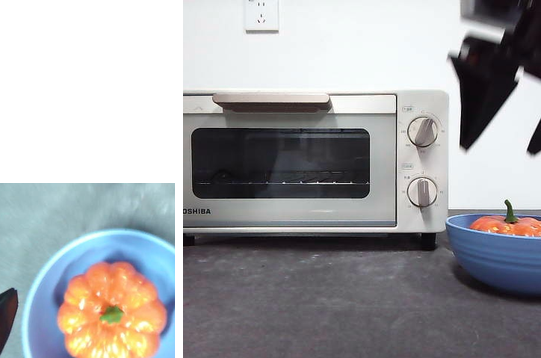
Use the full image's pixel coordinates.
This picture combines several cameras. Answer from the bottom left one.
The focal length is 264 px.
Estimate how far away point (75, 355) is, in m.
0.190
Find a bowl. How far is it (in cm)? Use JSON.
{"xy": [48, 280], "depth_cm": 20.4}
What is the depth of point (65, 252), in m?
0.198
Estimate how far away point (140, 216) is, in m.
0.257
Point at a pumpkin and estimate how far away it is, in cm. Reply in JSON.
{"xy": [113, 318], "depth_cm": 18.3}
